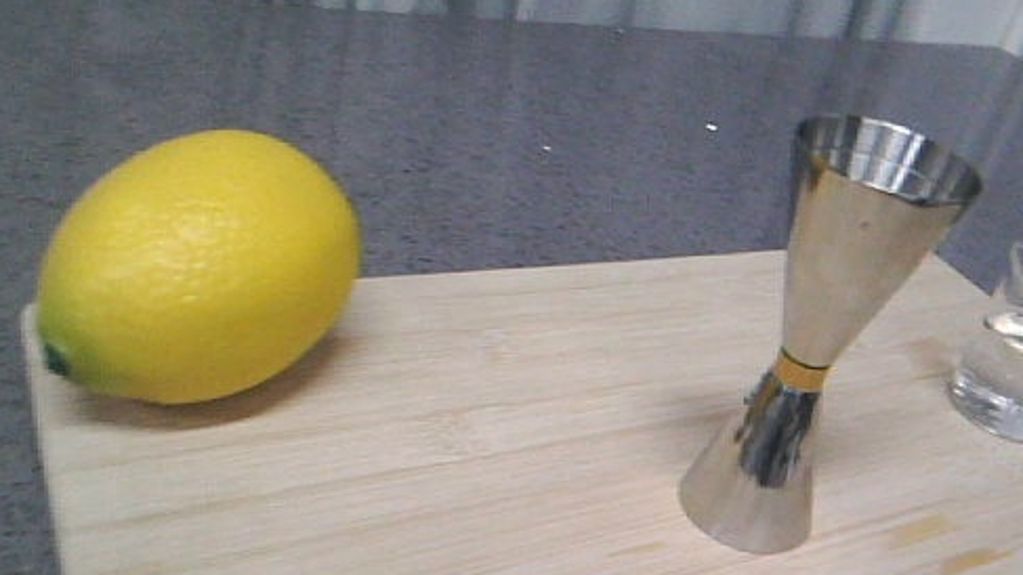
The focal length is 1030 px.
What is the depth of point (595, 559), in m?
0.279
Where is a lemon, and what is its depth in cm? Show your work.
Location: (202, 263)
Edges: (197, 133), (197, 399)
Apparent size = 399 - 133 = 266 px
True size ≈ 7.0 cm
Distance = focal length × true size / apparent size = 1030 × 7.0 / 266 = 27.1 cm
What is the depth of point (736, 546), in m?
0.296
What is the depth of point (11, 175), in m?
0.397
